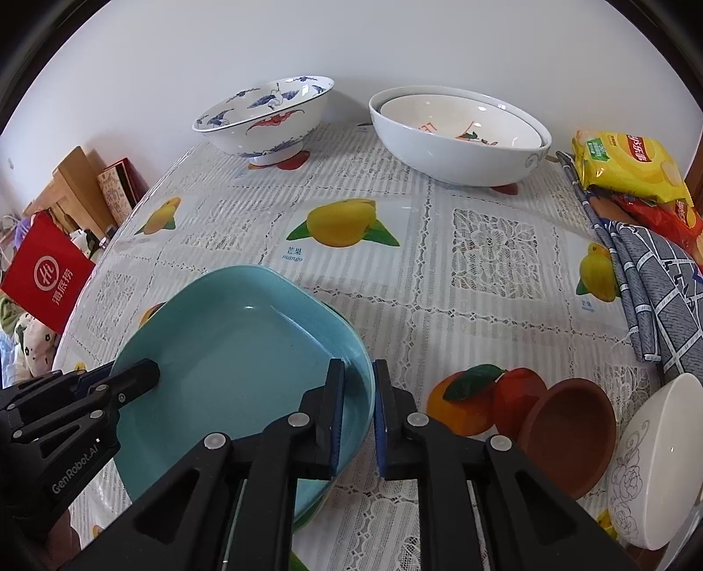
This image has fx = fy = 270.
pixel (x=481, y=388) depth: 5.7in.
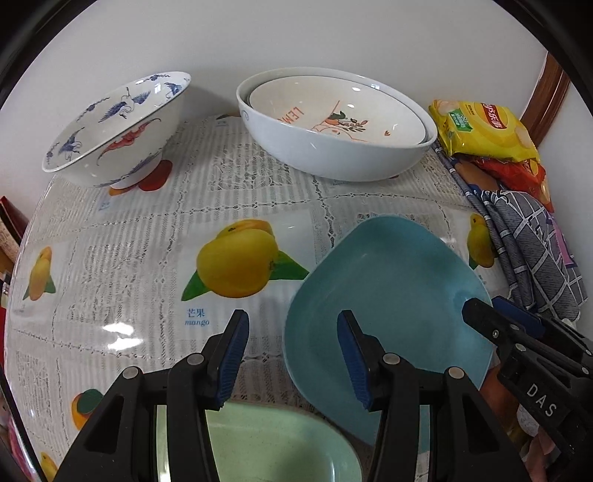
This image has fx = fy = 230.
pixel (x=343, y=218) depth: 7.0in.
